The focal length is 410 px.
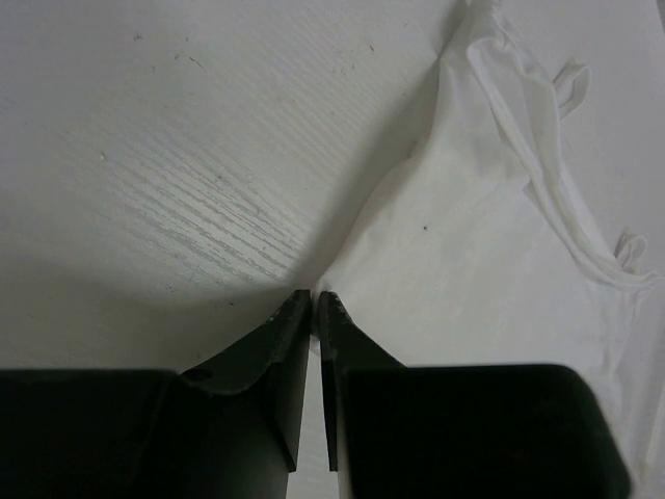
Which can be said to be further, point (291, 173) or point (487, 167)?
point (487, 167)

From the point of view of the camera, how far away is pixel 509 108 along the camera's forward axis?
0.689 ft

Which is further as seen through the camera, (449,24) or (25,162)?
(449,24)

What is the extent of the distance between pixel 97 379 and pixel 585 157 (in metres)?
0.338

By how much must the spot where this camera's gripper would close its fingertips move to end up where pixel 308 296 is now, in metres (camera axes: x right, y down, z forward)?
(-0.001, -0.001, 0.001)

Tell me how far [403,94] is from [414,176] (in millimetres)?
36

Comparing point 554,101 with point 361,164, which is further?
point 554,101

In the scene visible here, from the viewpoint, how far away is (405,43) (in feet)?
0.568

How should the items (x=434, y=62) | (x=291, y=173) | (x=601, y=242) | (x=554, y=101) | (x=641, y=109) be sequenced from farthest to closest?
(x=641, y=109), (x=601, y=242), (x=554, y=101), (x=434, y=62), (x=291, y=173)

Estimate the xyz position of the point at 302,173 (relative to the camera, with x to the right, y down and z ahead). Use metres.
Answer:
(-0.008, -0.030, 0.150)

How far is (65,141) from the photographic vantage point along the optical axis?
106mm

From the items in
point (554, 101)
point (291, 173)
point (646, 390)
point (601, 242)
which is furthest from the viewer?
point (646, 390)

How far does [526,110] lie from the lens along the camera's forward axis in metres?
0.220

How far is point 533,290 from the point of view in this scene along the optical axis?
0.257 m

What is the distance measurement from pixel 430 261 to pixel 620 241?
25.9 centimetres

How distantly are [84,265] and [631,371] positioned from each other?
0.484 meters

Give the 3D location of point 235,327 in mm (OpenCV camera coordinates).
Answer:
(-31, 25, 140)

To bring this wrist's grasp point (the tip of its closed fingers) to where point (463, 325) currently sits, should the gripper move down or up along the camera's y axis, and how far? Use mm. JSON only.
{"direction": "down", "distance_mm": 21}

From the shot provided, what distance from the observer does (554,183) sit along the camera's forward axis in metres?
0.242

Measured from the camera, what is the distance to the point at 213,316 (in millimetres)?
135

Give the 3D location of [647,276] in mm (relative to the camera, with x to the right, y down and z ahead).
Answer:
(307, 20, 381)

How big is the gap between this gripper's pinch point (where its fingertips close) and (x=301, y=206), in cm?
3.5

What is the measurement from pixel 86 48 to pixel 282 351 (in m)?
0.095

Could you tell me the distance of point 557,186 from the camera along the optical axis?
243mm

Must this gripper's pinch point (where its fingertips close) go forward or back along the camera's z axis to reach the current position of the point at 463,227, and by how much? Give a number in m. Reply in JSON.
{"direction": "forward", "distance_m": 0.054}

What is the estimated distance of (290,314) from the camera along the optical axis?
4.74 inches

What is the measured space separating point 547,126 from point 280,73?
16.9 cm
